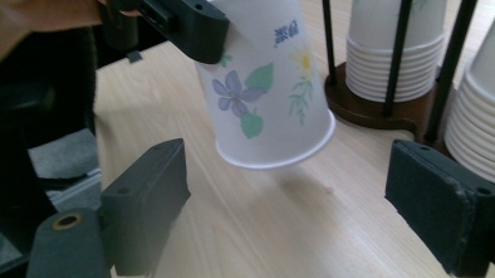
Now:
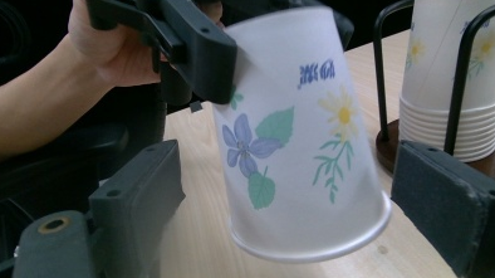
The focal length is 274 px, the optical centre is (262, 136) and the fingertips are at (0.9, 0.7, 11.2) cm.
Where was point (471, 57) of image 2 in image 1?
out of view
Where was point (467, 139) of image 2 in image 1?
[408, 77]
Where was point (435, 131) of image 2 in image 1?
[379, 71]
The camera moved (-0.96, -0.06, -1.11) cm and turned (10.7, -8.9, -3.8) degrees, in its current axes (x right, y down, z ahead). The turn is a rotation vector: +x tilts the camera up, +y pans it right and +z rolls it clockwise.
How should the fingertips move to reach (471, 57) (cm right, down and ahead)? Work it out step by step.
Same point in image 1: out of view, so can't triangulate
Depth by eye ~ 17.8 cm
Right of the camera ~ 13.8 cm
Down from the camera ~ -5.2 cm
From the fingertips = (right, down, depth) - fingertips = (13.8, -5.2, 17.8) - (0.9, 0.7, 11.2) = (12.9, -5.9, 6.6) cm
Between the fingers? no
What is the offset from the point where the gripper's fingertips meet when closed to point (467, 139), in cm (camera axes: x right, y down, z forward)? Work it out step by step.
Same point in image 1: (408, 77)
Lens distortion: small
Corrected for the turn = (408, 77) rotated by (-10.7, 8.9, 3.8) degrees = (467, 138)
Parallax in y = 138 - 139 = -1 px, too small to triangulate
Depth by eye ~ 20.2 cm
Right of the camera ~ 15.4 cm
Down from the camera ~ 0.2 cm
From the fingertips = (right, down, depth) - fingertips = (15.4, 0.2, 20.2) - (0.9, 0.7, 11.2) = (14.5, -0.5, 9.0) cm
Between the fingers? no
